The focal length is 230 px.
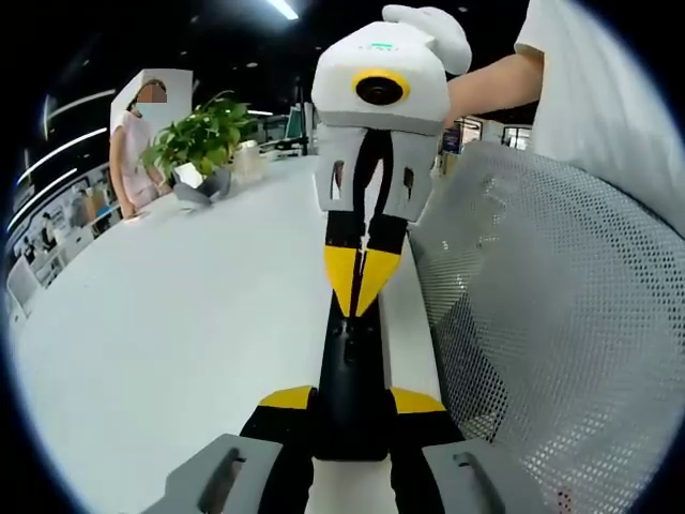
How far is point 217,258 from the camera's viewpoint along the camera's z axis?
0.853 feet

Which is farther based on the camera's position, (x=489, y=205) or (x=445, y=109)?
(x=489, y=205)

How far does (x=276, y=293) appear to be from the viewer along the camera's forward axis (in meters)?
0.206

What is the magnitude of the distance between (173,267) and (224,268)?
0.099 metres

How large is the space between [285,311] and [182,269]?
186mm

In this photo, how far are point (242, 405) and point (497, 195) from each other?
10.13 inches

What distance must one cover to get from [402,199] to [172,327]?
0.229 m

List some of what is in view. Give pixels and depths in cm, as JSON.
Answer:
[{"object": "white table", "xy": [182, 311], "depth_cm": 18.0}, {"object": "black remote", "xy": [351, 369], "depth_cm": 13.3}, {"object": "potted plant", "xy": [199, 141], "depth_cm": 42.0}]

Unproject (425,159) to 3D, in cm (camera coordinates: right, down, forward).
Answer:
(4.7, -7.8, 13.1)

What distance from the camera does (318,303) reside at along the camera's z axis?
197mm

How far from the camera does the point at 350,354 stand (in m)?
0.141

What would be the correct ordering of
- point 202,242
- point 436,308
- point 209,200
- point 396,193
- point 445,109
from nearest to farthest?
point 445,109 < point 396,193 < point 436,308 < point 202,242 < point 209,200

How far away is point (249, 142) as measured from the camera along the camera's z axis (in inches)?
20.56

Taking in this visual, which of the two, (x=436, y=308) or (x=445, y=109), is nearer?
(x=445, y=109)

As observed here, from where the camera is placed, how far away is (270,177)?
0.720 meters

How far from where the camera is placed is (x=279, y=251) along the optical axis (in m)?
0.274

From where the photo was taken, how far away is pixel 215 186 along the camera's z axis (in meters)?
0.503

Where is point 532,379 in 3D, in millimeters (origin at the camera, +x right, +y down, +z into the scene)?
(103, 60, 91)
